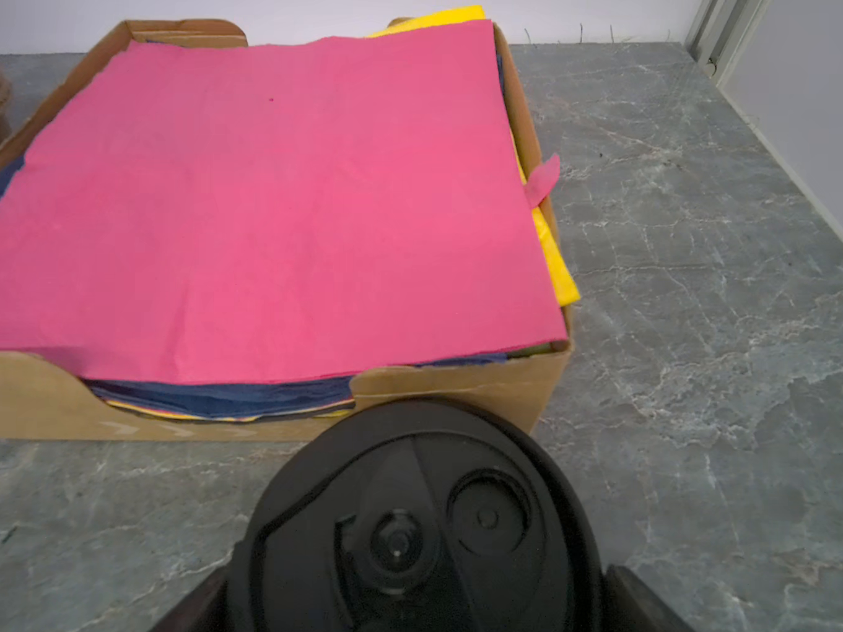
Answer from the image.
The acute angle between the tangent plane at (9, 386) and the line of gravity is 2 degrees.
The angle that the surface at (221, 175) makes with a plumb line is 88 degrees.
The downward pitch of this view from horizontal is 51 degrees.
